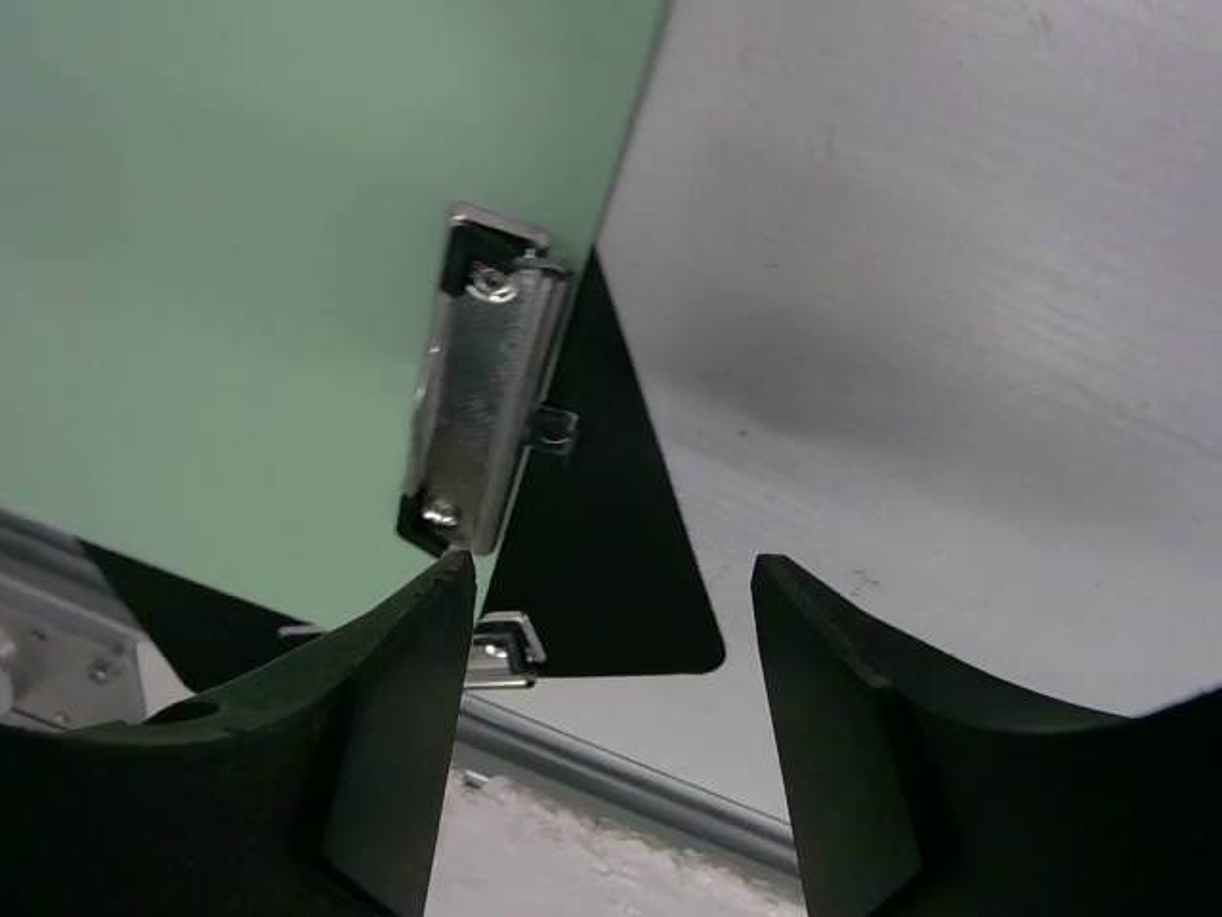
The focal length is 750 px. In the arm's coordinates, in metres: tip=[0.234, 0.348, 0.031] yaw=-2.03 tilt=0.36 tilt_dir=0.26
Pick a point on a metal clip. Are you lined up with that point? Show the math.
Metal clip: at (503, 295)
Where the gripper would land: (659, 452)
Gap right in the image: about -0.033 m
Gap up in the image: about 0.043 m
Image right, in the arm's axes = (cos(yaw), sin(yaw)) = (cos(-2.03), sin(-2.03)) = (-0.443, -0.896)
Image up, in the arm's axes = (-sin(yaw), cos(yaw)) = (0.896, -0.443)
Move = gap right * image right + gap up * image up = -0.033 * (-0.443, -0.896) + 0.043 * (0.896, -0.443) = (0.053, 0.011) m
Target = tip + move = (0.234, 0.348) + (0.053, 0.011) = (0.287, 0.359) m
Length of the move = sqrt(0.053^2 + 0.011^2) = 0.054 m
Lined up (within 0.02 m)? 0.054 >= 0.02, so no
